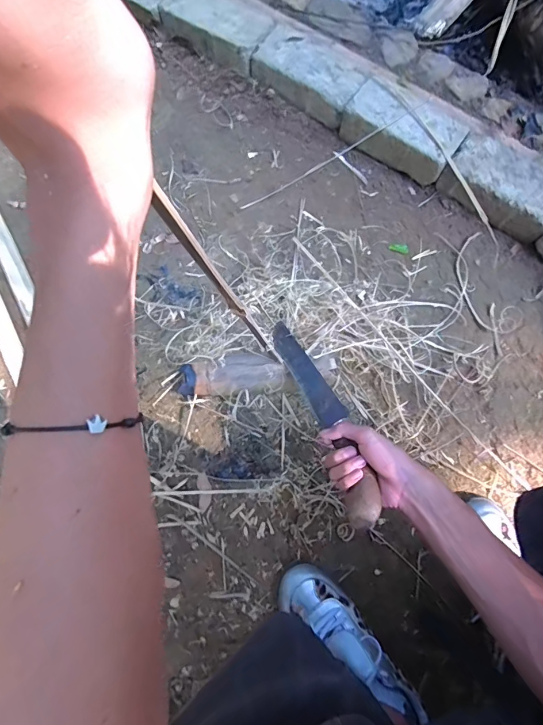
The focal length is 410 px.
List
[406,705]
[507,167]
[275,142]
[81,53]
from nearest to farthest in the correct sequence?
1. [81,53]
2. [406,705]
3. [507,167]
4. [275,142]

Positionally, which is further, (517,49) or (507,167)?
(517,49)

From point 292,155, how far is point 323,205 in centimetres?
12.6

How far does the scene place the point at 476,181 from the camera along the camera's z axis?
0.707 m

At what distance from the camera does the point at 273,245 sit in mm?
739

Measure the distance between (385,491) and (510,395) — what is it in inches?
14.12

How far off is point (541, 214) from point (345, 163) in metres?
0.359

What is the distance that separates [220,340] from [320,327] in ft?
0.547

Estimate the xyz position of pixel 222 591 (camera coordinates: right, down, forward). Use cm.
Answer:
(-6.9, 32.5, 57.3)

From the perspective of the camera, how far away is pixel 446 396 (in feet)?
2.189

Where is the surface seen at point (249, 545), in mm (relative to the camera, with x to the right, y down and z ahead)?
(-32, 267, 591)

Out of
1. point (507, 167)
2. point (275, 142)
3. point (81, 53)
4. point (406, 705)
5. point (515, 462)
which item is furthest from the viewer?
point (275, 142)

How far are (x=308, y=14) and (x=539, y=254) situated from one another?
0.652m

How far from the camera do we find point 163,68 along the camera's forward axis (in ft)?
2.650

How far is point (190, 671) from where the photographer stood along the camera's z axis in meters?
0.542

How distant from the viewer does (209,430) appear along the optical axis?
641 millimetres

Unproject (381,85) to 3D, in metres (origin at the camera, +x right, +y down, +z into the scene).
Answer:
(0.204, -0.513, 0.754)

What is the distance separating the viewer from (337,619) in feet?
1.707

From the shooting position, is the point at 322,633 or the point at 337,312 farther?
the point at 337,312

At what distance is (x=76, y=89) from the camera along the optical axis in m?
0.129

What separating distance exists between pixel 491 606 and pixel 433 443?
0.300 m

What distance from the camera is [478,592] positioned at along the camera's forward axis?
0.371 metres
